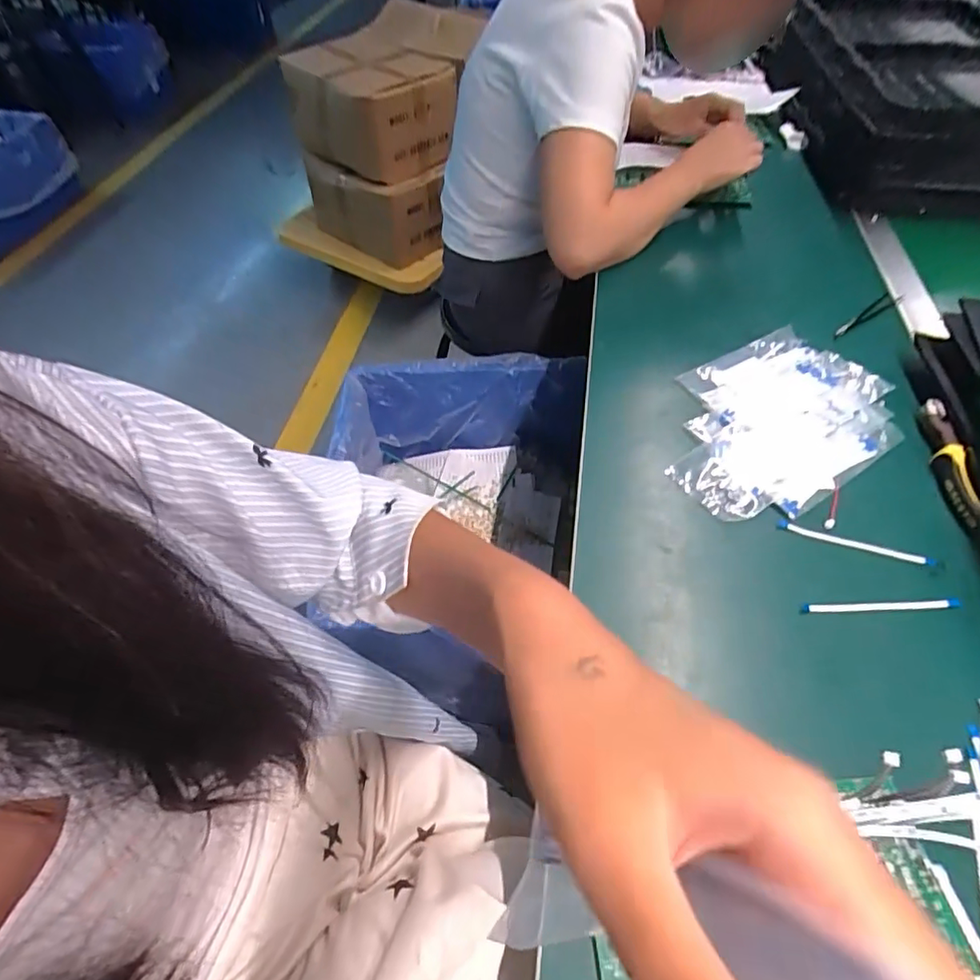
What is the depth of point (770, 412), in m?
0.520
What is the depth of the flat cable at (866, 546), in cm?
45.4
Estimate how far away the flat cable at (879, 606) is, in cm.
41.9
